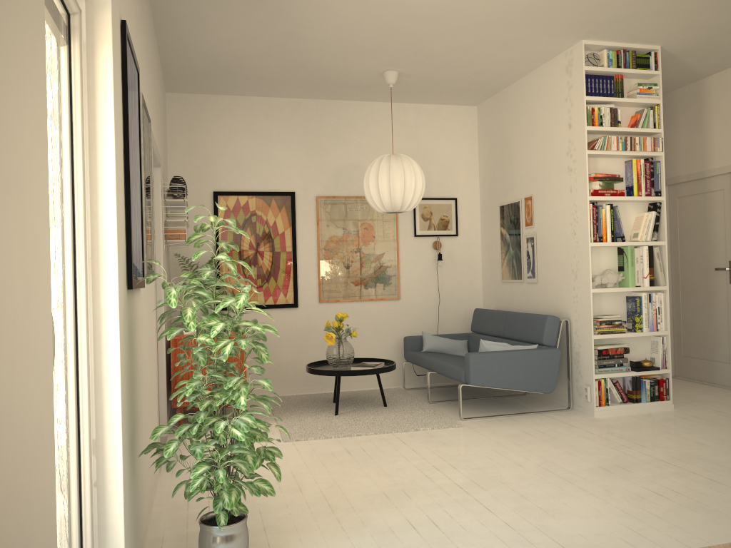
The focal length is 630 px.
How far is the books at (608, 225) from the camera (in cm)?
501.2
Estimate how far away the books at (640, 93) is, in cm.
513.0
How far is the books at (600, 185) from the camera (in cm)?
502.4
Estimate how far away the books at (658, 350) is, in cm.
510.0
